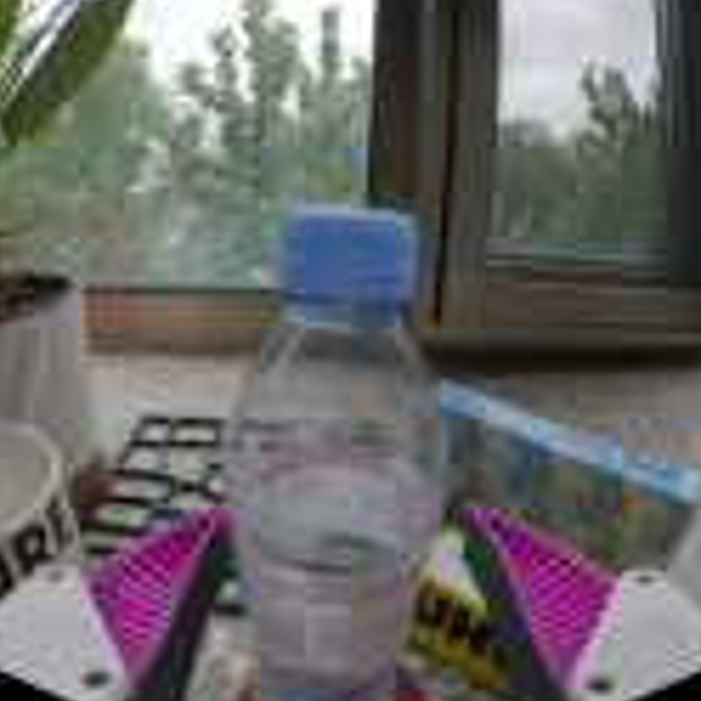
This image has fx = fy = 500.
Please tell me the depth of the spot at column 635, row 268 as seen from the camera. The depth is 0.703 m.
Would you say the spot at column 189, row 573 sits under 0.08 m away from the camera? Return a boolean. false
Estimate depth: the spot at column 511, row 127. I'd estimate 0.601 m.
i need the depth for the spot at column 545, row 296 0.591 m from the camera.
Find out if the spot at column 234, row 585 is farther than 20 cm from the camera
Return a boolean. true
